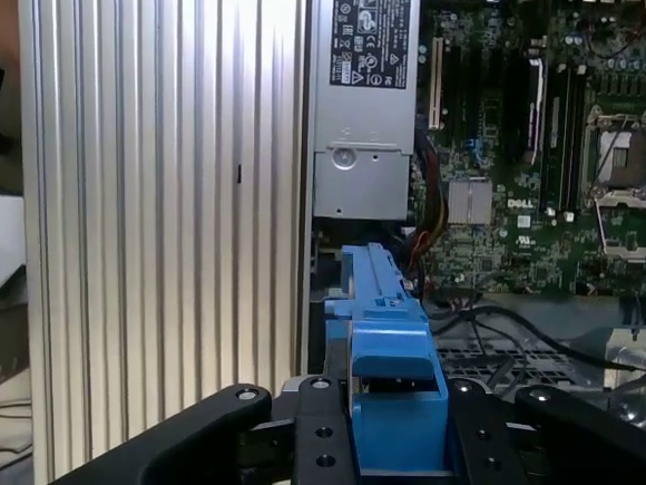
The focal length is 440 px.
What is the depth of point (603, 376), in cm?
37.7
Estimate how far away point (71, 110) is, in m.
0.46
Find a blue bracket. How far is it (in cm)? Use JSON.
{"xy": [399, 424], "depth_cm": 10.4}
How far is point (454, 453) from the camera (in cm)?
9.5
